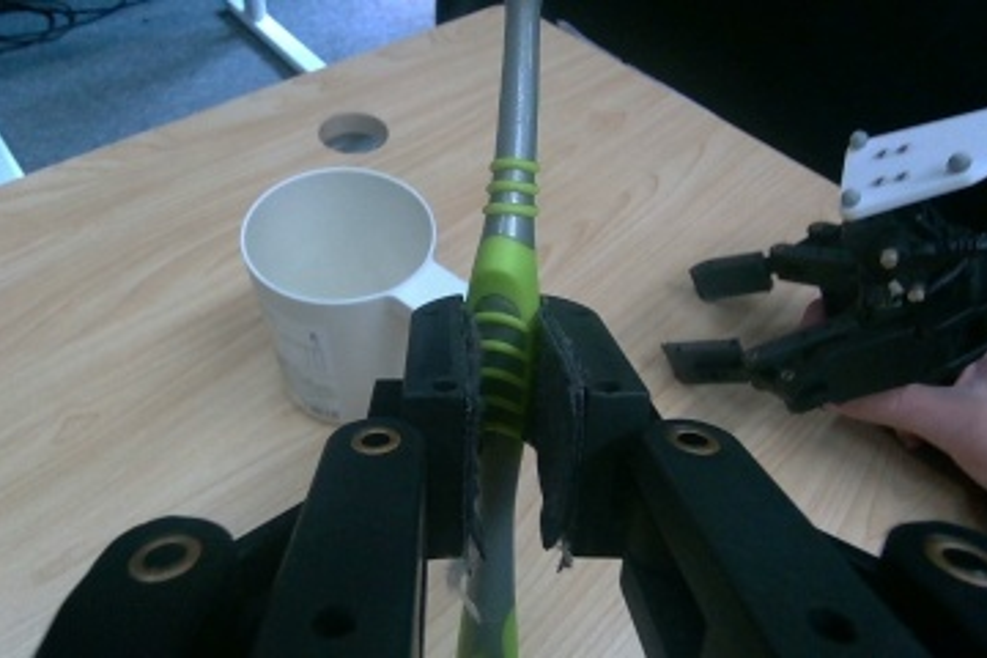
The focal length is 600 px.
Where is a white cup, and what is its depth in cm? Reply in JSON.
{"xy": [344, 267], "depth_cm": 29.0}
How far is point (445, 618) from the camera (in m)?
0.241
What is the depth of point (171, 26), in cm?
166.8
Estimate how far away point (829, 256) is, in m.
0.298
